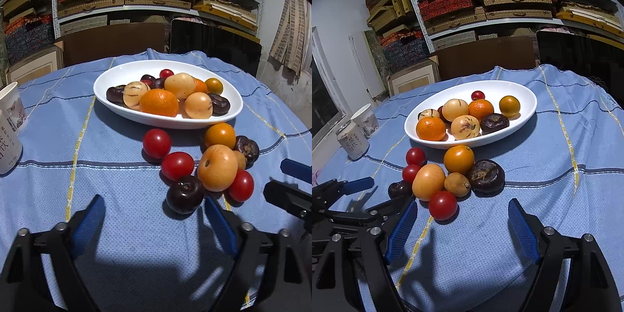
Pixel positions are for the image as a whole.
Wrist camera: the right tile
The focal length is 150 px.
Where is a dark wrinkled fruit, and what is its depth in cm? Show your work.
Position in the image: (486, 176)
Endpoints: (467, 177), (505, 176)
Span in pixels = √((505 - 467)² + (177 - 176)²) = 38 px
Physical span ≈ 4.1 cm
Depth = focal length × physical span / span in pixels = 150 × 4.1 / 38 = 16.2 cm
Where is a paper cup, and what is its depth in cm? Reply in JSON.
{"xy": [365, 120], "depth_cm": 33.6}
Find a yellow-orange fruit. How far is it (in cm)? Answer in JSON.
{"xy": [428, 182], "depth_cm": 15.5}
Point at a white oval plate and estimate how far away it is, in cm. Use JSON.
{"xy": [525, 94], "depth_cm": 25.8}
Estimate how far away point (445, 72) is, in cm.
116.2
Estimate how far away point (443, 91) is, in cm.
35.5
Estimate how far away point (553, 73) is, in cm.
37.1
